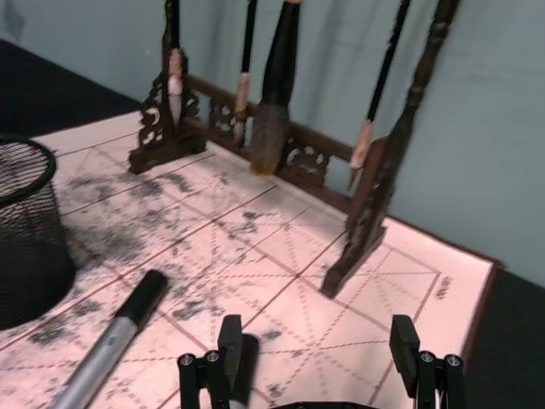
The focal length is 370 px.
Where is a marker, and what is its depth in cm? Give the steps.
Location: (104, 351)
Endpoints: (90, 349), (115, 366)
Size in the image = sqrt((115 - 90)^2 + (366 - 349)^2) = 30 px
Physical size ≈ 1.8 cm
Distance = focal length * physical size / size in the image = 370 * 1.8 / 30 = 22.2 cm
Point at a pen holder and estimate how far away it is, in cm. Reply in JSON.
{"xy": [24, 237], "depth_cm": 21.3}
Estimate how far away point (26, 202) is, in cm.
20.6
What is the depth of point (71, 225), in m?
0.315
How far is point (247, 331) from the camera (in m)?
0.263
